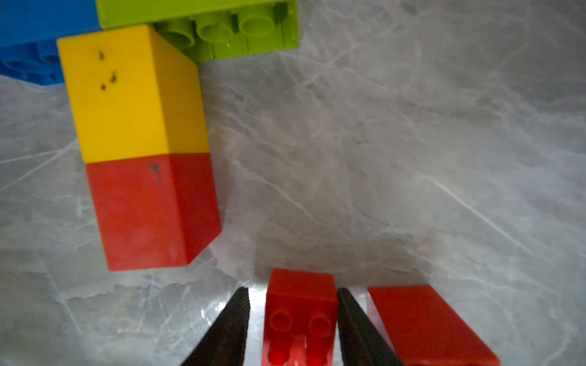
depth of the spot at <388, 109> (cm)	9
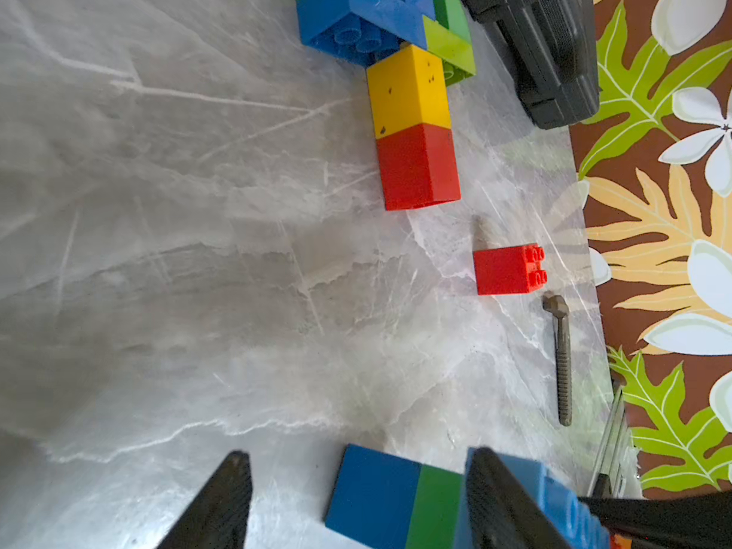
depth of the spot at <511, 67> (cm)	41
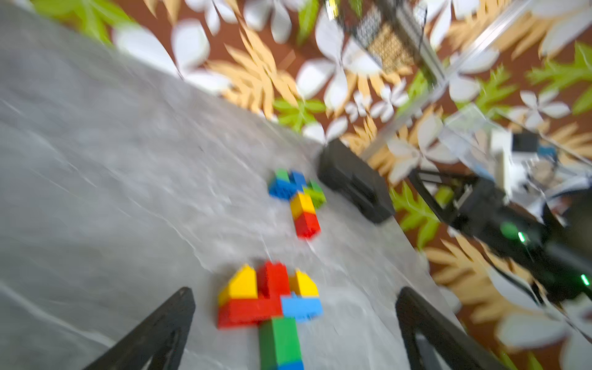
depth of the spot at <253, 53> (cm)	50
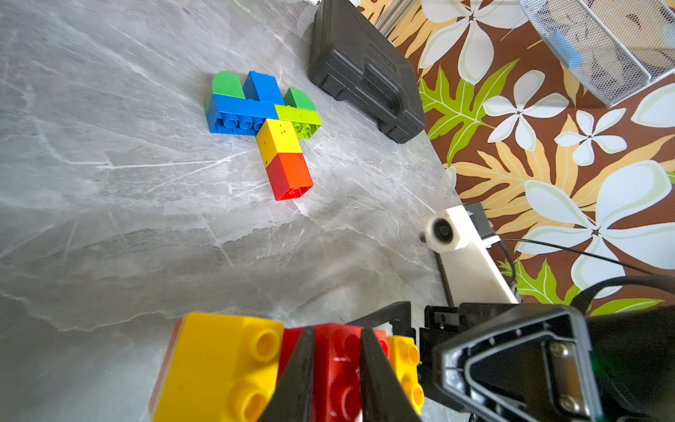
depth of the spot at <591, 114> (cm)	45
